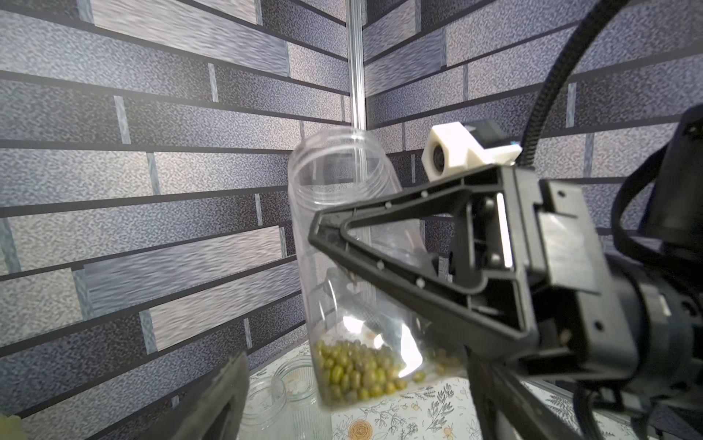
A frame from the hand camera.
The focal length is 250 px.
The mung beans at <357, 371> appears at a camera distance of 3 inches.
